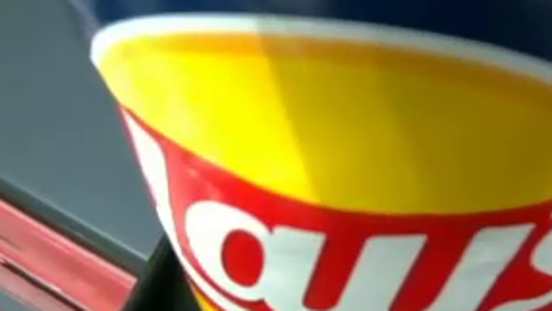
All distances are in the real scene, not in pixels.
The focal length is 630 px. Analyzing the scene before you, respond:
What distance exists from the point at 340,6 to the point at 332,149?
1.1cm

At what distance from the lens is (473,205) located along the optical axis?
4.8 cm

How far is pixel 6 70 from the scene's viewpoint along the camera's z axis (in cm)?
39.7

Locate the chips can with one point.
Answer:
(383, 271)

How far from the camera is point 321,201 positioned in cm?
4.9

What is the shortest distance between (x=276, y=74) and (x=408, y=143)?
1.1cm

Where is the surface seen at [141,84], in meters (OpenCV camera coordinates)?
(-0.010, -0.005, 0.050)

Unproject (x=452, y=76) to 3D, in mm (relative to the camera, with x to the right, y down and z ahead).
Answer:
(12, -5, 41)

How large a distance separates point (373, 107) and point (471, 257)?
18 millimetres

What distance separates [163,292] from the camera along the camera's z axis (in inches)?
3.56

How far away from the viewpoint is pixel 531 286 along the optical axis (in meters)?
0.057

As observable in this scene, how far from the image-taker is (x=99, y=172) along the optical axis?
0.349 meters

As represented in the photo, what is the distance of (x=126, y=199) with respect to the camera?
338 mm

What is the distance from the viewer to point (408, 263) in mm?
52

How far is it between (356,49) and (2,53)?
1.333 feet
